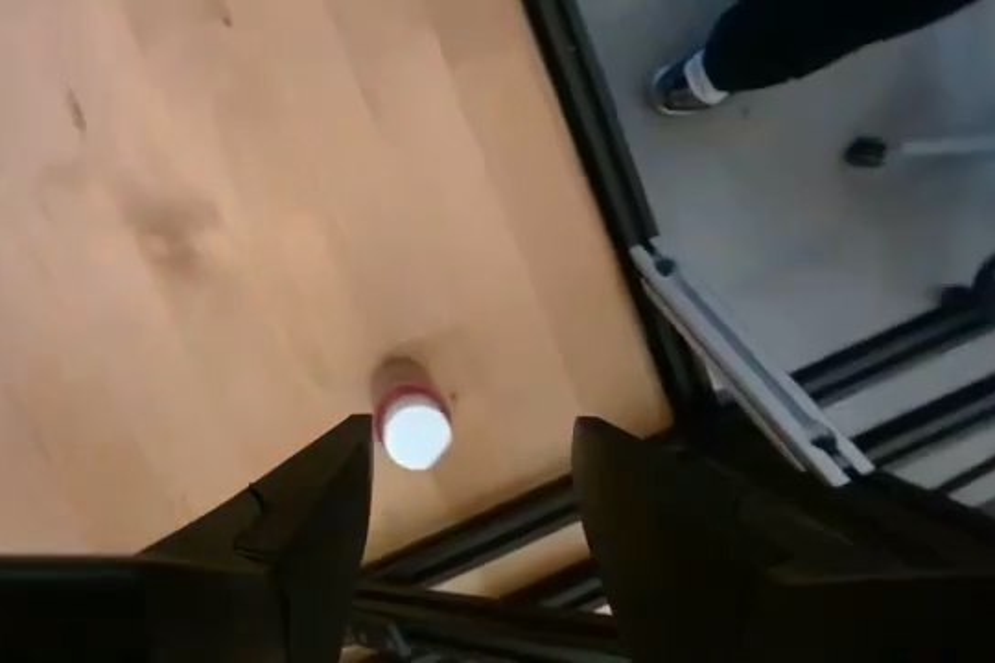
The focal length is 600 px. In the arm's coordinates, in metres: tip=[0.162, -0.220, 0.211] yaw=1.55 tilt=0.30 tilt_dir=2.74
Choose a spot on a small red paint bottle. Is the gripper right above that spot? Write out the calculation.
Small red paint bottle: at (415, 433)
Spot straight below the gripper: (391, 343)
Offset right in the picture ≈ 0.003 m
Offset up in the picture ≈ -0.028 m
Picture right, in the arm's axes = (cos(yaw), sin(yaw)) = (cos(1.55), sin(1.55)) = (0.021, 1.000)
Picture up, in the arm's axes = (-sin(yaw), cos(yaw)) = (-1.000, 0.021)
Move = offset right * picture right + offset up * picture up = 0.003 * (0.021, 1.000) + (-0.028) * (-1.000, 0.021) = (0.028, 0.002) m
Goal = tip + move = (0.162, -0.220) + (0.028, 0.002) = (0.190, -0.218) m
Length of the move = sqrt(0.028^2 + 0.002^2) = 0.028 m
Lined up (within 0.02 m)? 0.028 >= 0.02, so no
